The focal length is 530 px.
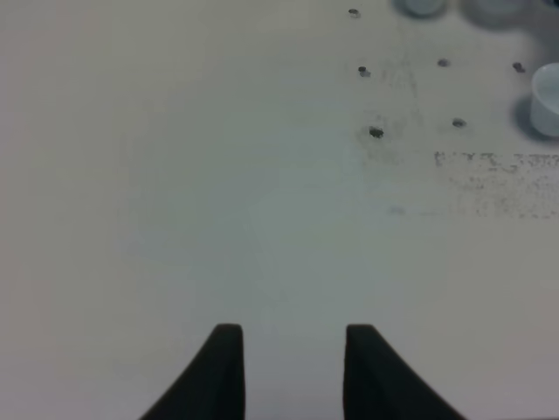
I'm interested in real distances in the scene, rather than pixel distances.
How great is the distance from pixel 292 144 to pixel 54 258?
0.626ft

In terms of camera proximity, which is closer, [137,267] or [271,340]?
[271,340]

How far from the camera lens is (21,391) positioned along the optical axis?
31.2 cm

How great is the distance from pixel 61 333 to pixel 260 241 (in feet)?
0.456

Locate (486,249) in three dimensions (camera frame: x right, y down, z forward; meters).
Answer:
(0.142, 0.026, 0.373)

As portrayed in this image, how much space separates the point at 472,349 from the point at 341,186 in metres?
0.144

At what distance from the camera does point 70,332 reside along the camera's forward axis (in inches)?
13.09

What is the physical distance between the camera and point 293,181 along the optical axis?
400 mm

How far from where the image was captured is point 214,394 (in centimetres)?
8.8

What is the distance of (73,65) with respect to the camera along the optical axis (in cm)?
45.6

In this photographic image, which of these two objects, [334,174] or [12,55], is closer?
[334,174]

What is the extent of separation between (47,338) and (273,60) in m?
0.286

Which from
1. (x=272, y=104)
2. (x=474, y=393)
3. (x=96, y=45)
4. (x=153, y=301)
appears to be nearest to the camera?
(x=474, y=393)

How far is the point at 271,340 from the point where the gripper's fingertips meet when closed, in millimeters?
217

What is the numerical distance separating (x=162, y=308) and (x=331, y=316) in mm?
110

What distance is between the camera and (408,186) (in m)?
0.400

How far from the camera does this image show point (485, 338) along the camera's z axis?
340 mm

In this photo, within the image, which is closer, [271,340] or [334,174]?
[271,340]

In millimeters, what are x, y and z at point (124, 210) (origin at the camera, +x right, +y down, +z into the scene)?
(-115, -2, 381)

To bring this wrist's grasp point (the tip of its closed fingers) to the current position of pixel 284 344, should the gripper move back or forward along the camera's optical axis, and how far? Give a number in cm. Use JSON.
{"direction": "forward", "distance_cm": 21.0}

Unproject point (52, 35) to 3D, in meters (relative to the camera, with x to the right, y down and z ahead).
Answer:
(-0.206, -0.158, 0.475)

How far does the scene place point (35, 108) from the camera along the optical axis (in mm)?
429

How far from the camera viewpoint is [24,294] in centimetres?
34.5

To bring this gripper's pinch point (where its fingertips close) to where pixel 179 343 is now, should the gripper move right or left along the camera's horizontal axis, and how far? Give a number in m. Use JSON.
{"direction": "left", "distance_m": 0.069}

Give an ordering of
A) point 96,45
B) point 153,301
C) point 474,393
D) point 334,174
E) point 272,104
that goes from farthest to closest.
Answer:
point 96,45 → point 272,104 → point 334,174 → point 153,301 → point 474,393

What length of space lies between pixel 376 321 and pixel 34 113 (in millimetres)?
311

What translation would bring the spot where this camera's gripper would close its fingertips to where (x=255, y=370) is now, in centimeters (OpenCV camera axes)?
(-2.1, 6.6, 20.1)
